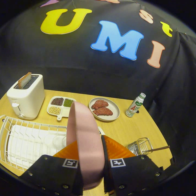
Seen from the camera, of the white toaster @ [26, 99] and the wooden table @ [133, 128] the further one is the wooden table.
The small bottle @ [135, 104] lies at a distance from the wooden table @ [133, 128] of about 17 cm.
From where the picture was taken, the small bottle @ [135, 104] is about 51 cm away.
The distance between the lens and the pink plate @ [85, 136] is 8 cm.
